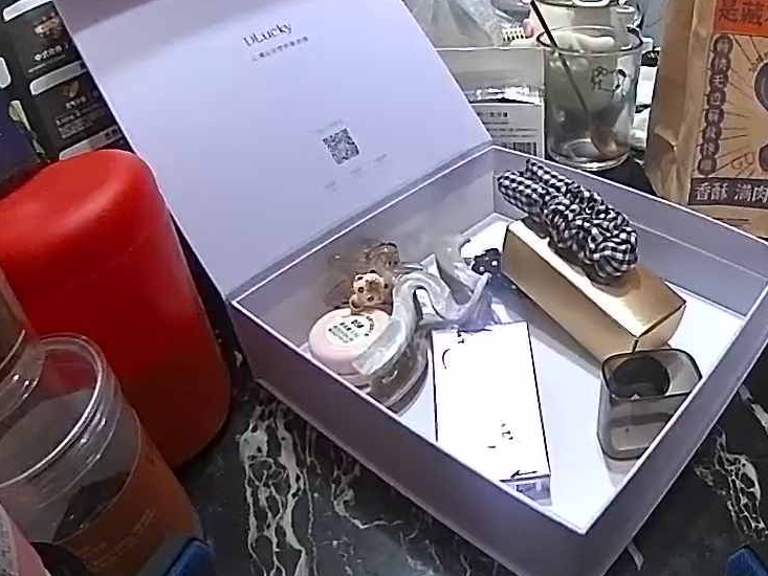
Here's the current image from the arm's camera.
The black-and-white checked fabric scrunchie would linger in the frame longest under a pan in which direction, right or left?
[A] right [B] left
[A]
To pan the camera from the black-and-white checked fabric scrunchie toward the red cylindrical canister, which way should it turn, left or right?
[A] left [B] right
[A]
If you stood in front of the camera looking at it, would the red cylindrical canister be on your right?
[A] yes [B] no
[A]
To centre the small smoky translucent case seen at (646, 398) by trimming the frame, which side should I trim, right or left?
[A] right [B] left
[B]
